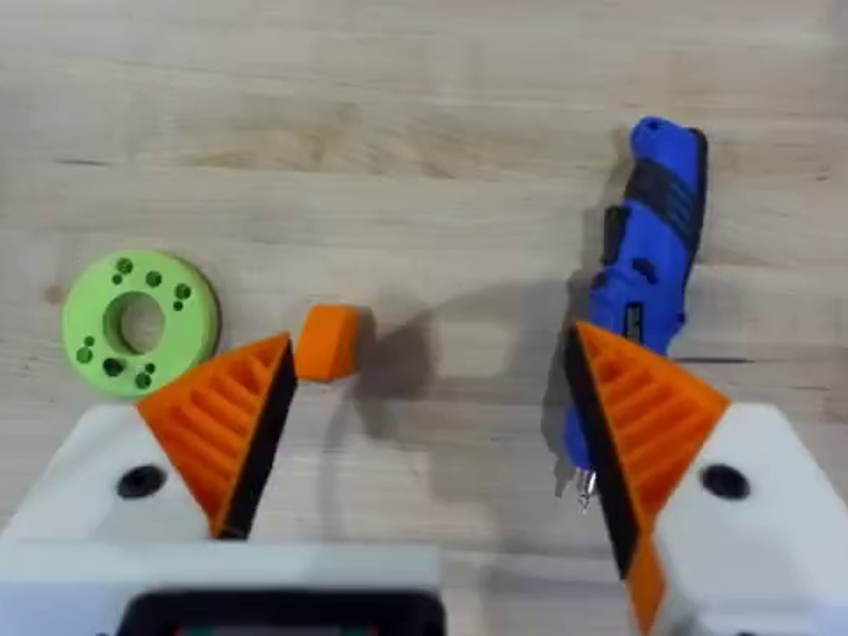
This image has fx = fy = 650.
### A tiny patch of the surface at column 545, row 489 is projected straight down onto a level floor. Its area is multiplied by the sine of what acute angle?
About 90°.

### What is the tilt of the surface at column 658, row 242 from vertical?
About 84°.

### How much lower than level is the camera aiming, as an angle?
About 87°.

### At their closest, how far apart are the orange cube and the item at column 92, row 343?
About 6.5 centimetres.

